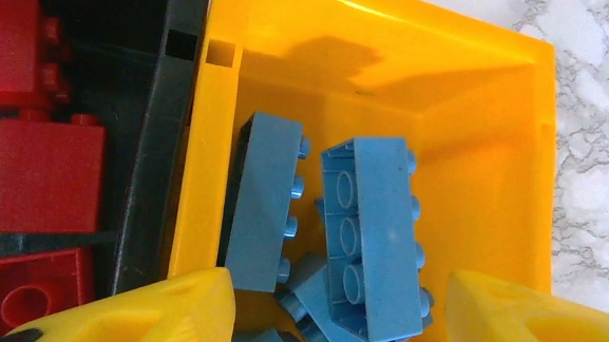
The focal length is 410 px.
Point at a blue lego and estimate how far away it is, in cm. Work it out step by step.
Location: (264, 181)
Edge pixels: (249, 289), (276, 116)
Size in the image = √((276 - 249)² + (289 - 116)²) = 175 px
Actual size ≈ 6.3 cm
Distance = focal length · actual size / size in the image = 410 · 6.3 / 175 = 14.8 cm
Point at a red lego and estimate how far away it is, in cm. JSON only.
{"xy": [34, 48], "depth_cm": 13.1}
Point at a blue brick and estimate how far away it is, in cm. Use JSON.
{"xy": [378, 301], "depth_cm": 12.6}
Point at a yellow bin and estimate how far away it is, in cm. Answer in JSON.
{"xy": [312, 45], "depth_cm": 15.1}
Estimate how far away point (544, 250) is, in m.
0.14
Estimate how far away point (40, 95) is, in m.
0.13
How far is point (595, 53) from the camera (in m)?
0.27
